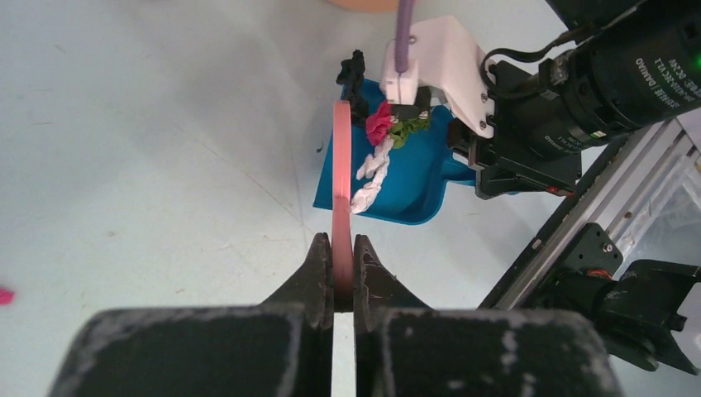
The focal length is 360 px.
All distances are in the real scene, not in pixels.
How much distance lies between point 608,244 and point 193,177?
1.602 feet

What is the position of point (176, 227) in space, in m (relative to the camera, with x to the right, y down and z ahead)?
(-0.159, 0.025, 0.319)

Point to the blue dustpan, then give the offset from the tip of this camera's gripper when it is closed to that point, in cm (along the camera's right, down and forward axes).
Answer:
(413,190), offset (6.0, -2.6, 19.1)

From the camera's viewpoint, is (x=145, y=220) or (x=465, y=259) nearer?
(x=145, y=220)

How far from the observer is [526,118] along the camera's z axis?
21.5 centimetres

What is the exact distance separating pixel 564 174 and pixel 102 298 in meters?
0.377

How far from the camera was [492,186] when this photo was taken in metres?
0.308

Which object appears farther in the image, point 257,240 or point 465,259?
point 465,259

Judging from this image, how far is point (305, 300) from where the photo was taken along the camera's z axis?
0.080 m

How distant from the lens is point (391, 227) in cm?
37.6

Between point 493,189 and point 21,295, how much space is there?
404 mm

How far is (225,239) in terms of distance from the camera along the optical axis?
331mm

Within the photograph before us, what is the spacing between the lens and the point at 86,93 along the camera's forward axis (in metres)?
0.303

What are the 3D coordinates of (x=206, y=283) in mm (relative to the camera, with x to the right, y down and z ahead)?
(-134, 77, 325)

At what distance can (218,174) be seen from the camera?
1.086 ft

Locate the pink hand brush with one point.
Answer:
[340, 181]

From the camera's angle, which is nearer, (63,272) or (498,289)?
(63,272)

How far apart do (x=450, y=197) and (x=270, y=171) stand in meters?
0.197

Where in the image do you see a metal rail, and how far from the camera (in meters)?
(579, 214), 0.447 meters

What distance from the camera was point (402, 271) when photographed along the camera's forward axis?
14.89 inches
